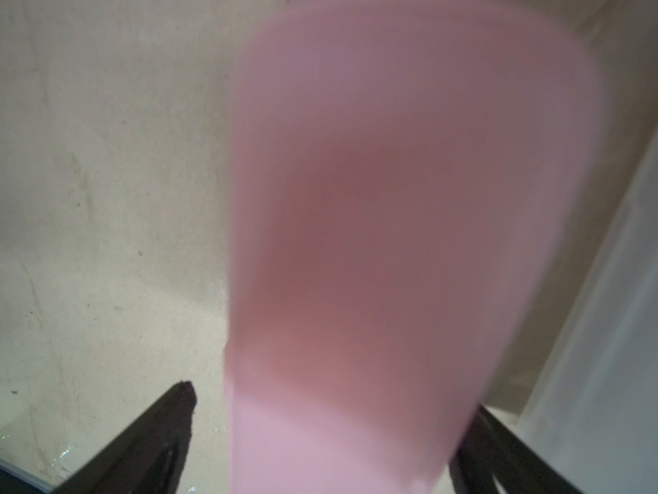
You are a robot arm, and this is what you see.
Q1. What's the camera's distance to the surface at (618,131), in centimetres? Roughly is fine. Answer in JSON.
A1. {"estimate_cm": 7}

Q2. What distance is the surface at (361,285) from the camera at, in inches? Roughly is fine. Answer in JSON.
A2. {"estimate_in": 4}

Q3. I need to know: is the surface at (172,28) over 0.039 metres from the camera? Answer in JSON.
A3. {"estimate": true}

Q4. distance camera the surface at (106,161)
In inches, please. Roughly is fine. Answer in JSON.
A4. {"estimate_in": 4}

